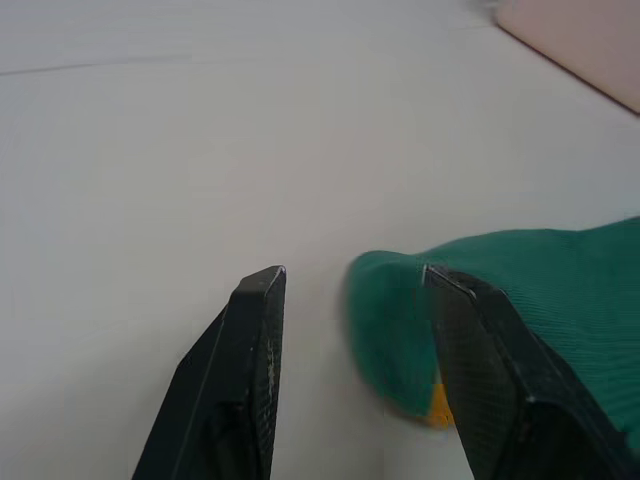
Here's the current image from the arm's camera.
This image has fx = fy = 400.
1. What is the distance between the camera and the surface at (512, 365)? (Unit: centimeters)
6.0cm
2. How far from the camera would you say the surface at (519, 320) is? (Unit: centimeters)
6.9cm
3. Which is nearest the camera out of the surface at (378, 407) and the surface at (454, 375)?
The surface at (454, 375)
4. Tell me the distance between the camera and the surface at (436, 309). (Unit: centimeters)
9.3cm
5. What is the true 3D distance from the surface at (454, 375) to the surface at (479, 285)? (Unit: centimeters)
1.9cm
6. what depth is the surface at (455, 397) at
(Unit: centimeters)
8.0cm
